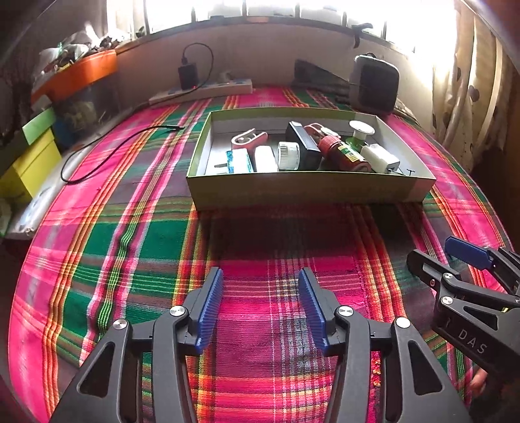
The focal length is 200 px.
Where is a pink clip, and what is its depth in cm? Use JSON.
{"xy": [249, 139], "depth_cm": 21.2}
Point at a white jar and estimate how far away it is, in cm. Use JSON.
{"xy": [288, 155], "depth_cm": 17.7}
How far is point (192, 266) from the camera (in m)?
0.133
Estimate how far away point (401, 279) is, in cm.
12.0
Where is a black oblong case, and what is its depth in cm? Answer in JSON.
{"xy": [304, 146], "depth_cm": 17.8}
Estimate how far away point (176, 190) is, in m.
0.182
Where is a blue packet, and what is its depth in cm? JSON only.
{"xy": [239, 161], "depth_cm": 17.8}
